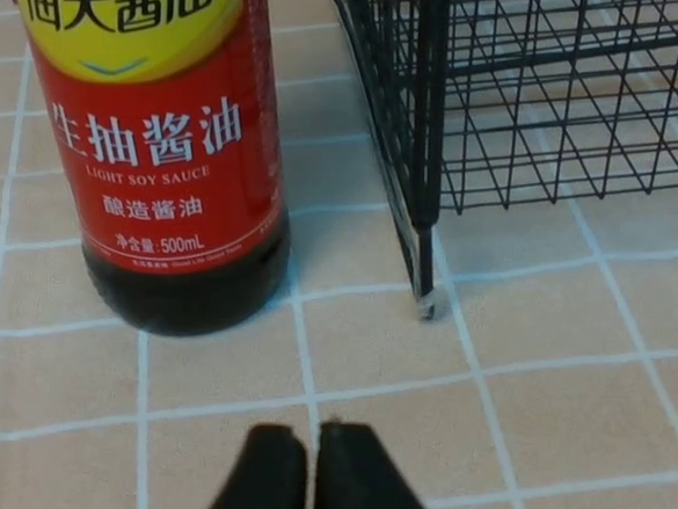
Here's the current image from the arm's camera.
Q: Determine whether the point at (88, 227) is positioned at a distance of less than 10 centimeters from the camera. Yes or no?
A: No.
Q: Which has more distance from the camera: the point at (141, 237) or the red-label bottle near (145, 77)?
A: The point at (141, 237).
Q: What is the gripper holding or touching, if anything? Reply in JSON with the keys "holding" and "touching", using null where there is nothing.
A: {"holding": null, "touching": null}
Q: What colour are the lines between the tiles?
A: The lines between the tiles are white or pale blue.
Q: Camera-to-point at (84, 203) range?
A: About 30.3 centimeters.
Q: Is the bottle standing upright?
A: Yes, the bottle is standing upright.
Q: In this picture, how far from the camera is the point at (398, 48)?
A: About 30.7 centimeters.
